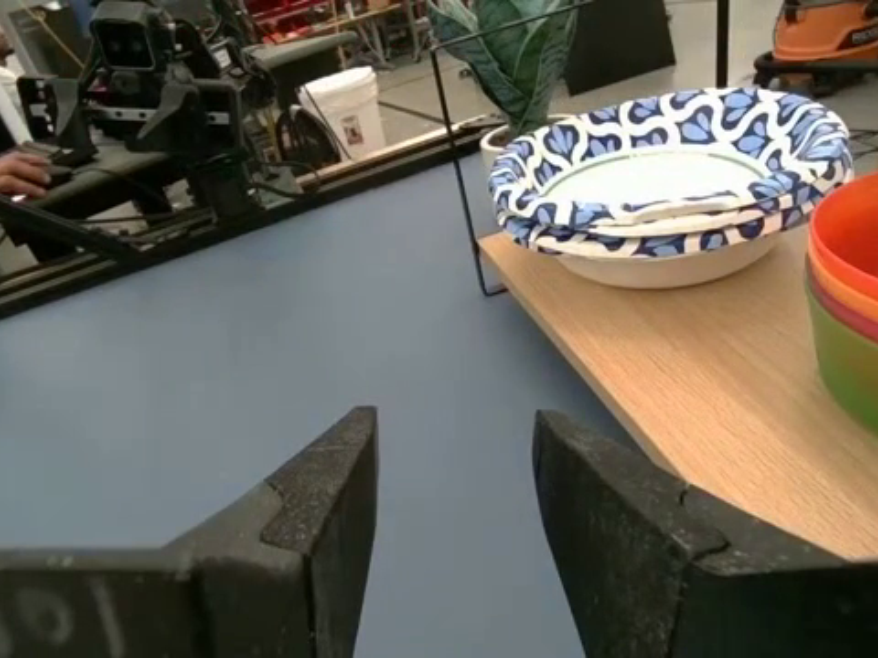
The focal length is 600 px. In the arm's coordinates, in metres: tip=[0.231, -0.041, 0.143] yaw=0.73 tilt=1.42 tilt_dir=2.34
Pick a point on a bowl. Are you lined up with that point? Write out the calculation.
Bowl: at (734, 145)
Where the gripper would land if lowered straight down: below the picture
Offset right in the picture ≈ 0.176 m
Offset up in the picture ≈ 0.265 m
Picture right, in the arm's axes = (cos(yaw), sin(yaw)) = (cos(0.73), sin(0.73)) = (0.745, 0.667)
Picture up, in the arm's axes = (-sin(yaw), cos(yaw)) = (-0.667, 0.745)
Move = offset right × picture right + offset up × picture up = 0.176 × (0.745, 0.667) + 0.265 × (-0.667, 0.745) = (-0.046, 0.315) m
New position = tip + move = (0.231, -0.041) + (-0.046, 0.315) = (0.185, 0.274) m
Length of the move = √((-0.046)² + 0.315²) = 0.318 m
Lined up (within 0.02 m)? 0.318 ≥ 0.02, so no
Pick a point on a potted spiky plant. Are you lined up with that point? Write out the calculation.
Potted spiky plant: at (514, 55)
Where the gripper would land if lowered straight down: below the picture
Offset right in the picture ≈ 0.087 m
Offset up in the picture ≈ 0.442 m
Picture right, in the arm's axes = (cos(yaw), sin(yaw)) = (cos(0.73), sin(0.73)) = (0.745, 0.667)
Picture up, in the arm's axes = (-sin(yaw), cos(yaw)) = (-0.667, 0.745)
Move = offset right × picture right + offset up × picture up = 0.087 × (0.745, 0.667) + 0.442 × (-0.667, 0.745) = (-0.230, 0.387) m
New position = tip + move = (0.231, -0.041) + (-0.230, 0.387) = (0.001, 0.346) m
Length of the move = √((-0.230)² + 0.387²) = 0.450 m
Lined up (within 0.02 m)? 0.450 ≥ 0.02, so no
